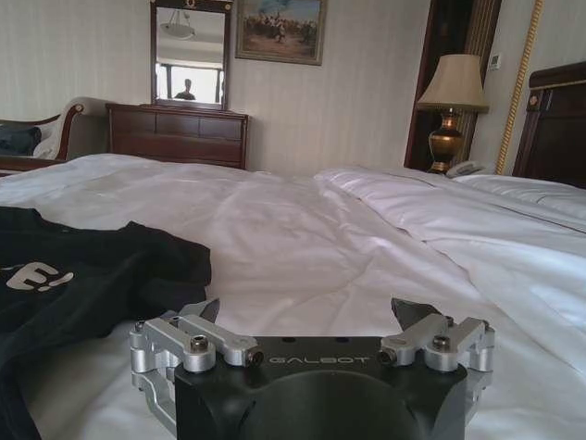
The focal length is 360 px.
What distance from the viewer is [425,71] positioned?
10.878ft

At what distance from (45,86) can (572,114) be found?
3.963 m

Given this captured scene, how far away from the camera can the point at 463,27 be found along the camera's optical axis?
3.166 m

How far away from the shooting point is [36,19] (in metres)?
3.152

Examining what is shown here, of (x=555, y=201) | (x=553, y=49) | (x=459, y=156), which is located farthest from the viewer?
(x=459, y=156)

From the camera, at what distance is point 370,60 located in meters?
3.393

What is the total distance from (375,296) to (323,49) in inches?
130.86

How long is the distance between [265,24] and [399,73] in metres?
1.324

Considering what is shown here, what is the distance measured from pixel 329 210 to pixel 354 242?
0.225 meters

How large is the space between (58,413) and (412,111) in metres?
3.710

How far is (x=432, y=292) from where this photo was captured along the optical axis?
20.32 inches

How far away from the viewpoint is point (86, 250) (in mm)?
528

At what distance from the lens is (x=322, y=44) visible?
3.333 metres

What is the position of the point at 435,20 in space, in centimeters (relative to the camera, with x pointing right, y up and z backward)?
(126.0, 176.2, -320.3)

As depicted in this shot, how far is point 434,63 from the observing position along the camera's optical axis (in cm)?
328.6

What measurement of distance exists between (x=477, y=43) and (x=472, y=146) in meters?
0.698

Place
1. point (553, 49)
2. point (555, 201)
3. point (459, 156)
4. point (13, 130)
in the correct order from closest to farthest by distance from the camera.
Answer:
point (555, 201) → point (553, 49) → point (459, 156) → point (13, 130)

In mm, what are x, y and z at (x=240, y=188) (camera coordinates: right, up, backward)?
(-160, 95, -1100)

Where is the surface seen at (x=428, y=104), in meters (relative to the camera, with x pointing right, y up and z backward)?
(0.839, 0.719, -2.255)

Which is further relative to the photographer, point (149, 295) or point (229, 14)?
point (229, 14)

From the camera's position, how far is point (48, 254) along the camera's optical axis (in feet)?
1.668

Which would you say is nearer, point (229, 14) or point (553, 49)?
point (553, 49)

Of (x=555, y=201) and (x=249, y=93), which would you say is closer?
(x=555, y=201)
